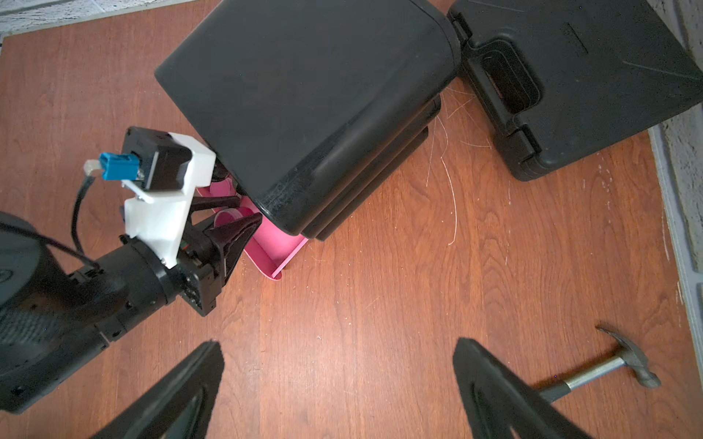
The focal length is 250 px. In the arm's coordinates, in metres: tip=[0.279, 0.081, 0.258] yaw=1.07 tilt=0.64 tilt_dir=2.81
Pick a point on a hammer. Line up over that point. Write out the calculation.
Hammer: at (609, 368)
Where the gripper would land: (363, 287)
Error right in the picture ≈ 0.275 m
Error up in the picture ≈ -0.076 m
Picture right, in the arm's axes = (cos(yaw), sin(yaw)) = (cos(1.07), sin(1.07)) = (0.480, 0.877)
Picture up, in the arm's axes = (-sin(yaw), cos(yaw)) = (-0.877, 0.480)
Move = error right × picture right + error up × picture up = 0.275 × (0.480, 0.877) + (-0.076) × (-0.877, 0.480) = (0.199, 0.205) m
Target = tip + move = (0.279, 0.081) + (0.199, 0.205) = (0.478, 0.286) m
Distance to move = √(0.199² + 0.205²) = 0.286 m
Already lined up (within 0.02 m)? 0.286 ≥ 0.02, so no
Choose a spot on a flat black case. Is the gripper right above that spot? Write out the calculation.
Flat black case: at (571, 76)
Where the gripper would land: (363, 287)
Error right in the picture ≈ 0.234 m
Error up in the picture ≈ 0.224 m
Picture right, in the arm's axes = (cos(yaw), sin(yaw)) = (cos(1.07), sin(1.07)) = (0.480, 0.877)
Picture up, in the arm's axes = (-sin(yaw), cos(yaw)) = (-0.877, 0.480)
Move = error right × picture right + error up × picture up = 0.234 × (0.480, 0.877) + 0.224 × (-0.877, 0.480) = (-0.084, 0.313) m
Target = tip + move = (0.279, 0.081) + (-0.084, 0.313) = (0.195, 0.394) m
Distance to move = √((-0.084)² + 0.313²) = 0.324 m
Lined up (within 0.02 m)? 0.324 ≥ 0.02, so no
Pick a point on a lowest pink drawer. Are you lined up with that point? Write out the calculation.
Lowest pink drawer: at (275, 247)
Where the gripper would land: (363, 287)
Error right in the picture ≈ -0.128 m
Error up in the picture ≈ 0.051 m
Picture right, in the arm's axes = (cos(yaw), sin(yaw)) = (cos(1.07), sin(1.07)) = (0.480, 0.877)
Picture up, in the arm's axes = (-sin(yaw), cos(yaw)) = (-0.877, 0.480)
Move = error right × picture right + error up × picture up = -0.128 × (0.480, 0.877) + 0.051 × (-0.877, 0.480) = (-0.106, -0.088) m
Target = tip + move = (0.279, 0.081) + (-0.106, -0.088) = (0.173, -0.007) m
Distance to move = √((-0.106)² + (-0.088)²) = 0.138 m
Lined up (within 0.02 m)? 0.138 ≥ 0.02, so no
